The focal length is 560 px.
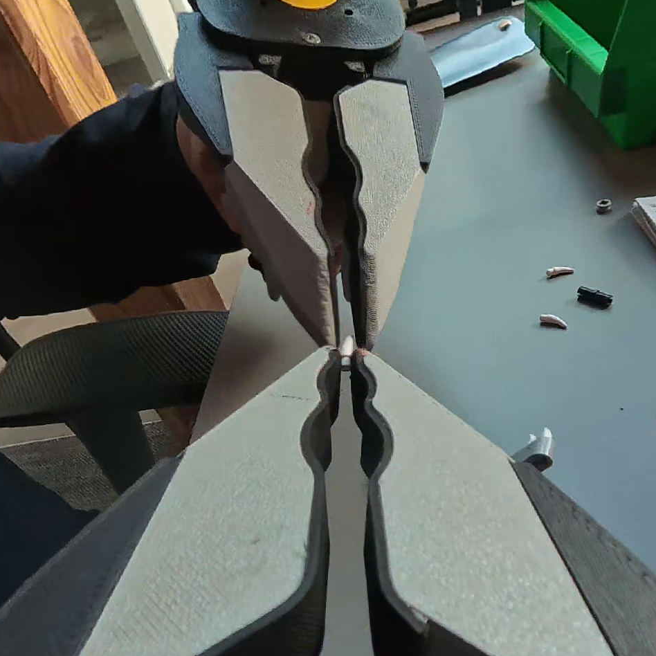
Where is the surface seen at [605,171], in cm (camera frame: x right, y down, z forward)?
(17.1, -9.2, 35.4)

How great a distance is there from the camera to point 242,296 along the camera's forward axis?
0.357 meters

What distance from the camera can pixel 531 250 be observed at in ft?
1.020

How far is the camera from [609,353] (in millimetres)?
237

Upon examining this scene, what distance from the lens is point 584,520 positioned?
8.0 centimetres

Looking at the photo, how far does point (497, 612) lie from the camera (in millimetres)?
65

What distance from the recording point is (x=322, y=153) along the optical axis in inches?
8.71

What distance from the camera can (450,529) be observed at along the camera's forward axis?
78 millimetres

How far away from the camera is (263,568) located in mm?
72

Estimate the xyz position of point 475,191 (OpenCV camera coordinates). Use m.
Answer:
(0.098, -0.085, 0.380)

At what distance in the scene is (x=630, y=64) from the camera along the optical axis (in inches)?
12.94
